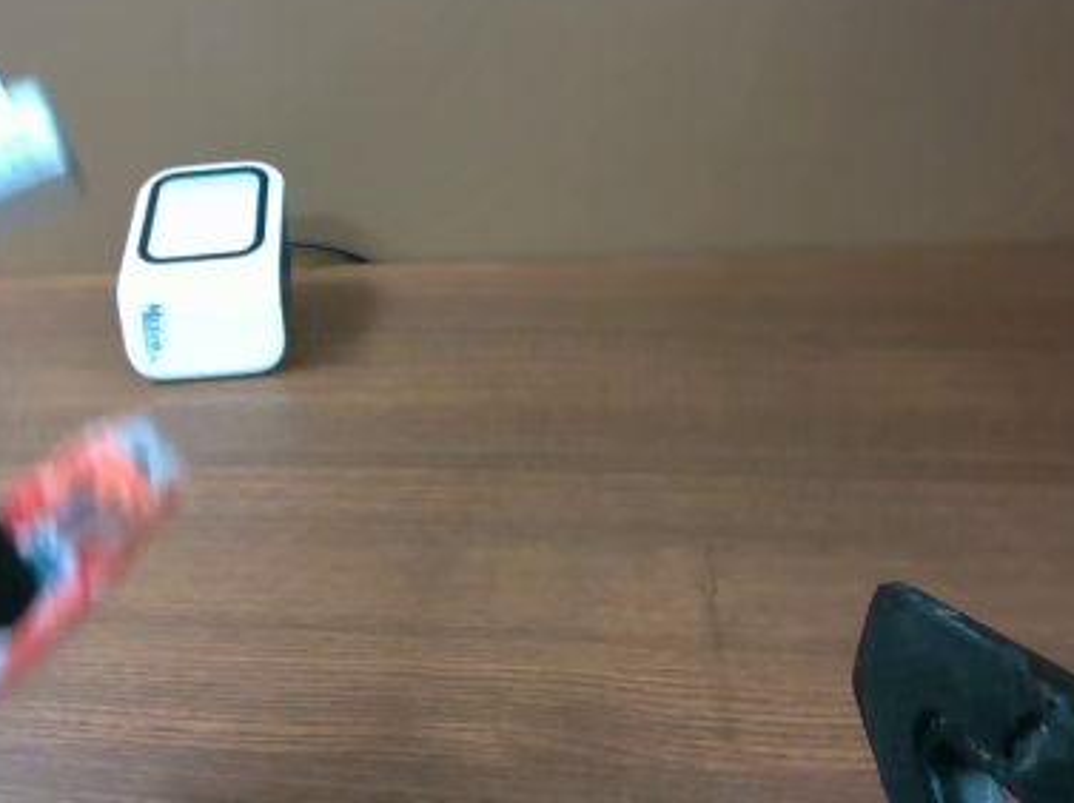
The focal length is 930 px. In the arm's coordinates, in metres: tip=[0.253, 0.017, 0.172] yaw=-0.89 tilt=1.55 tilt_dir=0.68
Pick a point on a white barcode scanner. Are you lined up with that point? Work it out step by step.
White barcode scanner: at (203, 274)
Spot straight below the gripper: below the picture
Error right in the picture ≈ -0.127 m
Error up in the picture ≈ 0.387 m
Picture right, in the arm's axes = (cos(yaw), sin(yaw)) = (cos(-0.89), sin(-0.89)) = (0.629, -0.777)
Picture up, in the arm's axes = (-sin(yaw), cos(yaw)) = (0.777, 0.629)
Move = error right · picture right + error up · picture up = -0.127 · (0.629, -0.777) + 0.387 · (0.777, 0.629) = (0.221, 0.342) m
Target = tip + move = (0.253, 0.017) + (0.221, 0.342) = (0.474, 0.359) m
Distance to move = √(0.221² + 0.342²) = 0.407 m
Lined up (within 0.02 m)? 0.407 ≥ 0.02, so no
